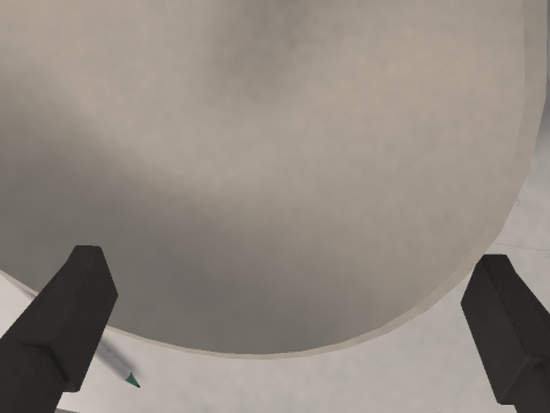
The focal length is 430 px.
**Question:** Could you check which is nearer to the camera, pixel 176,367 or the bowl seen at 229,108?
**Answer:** bowl seen at 229,108

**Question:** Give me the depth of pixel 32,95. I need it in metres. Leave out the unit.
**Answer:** 0.138

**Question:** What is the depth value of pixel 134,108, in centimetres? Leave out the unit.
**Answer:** 13.4

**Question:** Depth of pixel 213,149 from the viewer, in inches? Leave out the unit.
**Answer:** 5.4

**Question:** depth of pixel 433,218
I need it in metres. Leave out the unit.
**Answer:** 0.102

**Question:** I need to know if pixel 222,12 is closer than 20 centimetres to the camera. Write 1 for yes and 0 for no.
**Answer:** 1

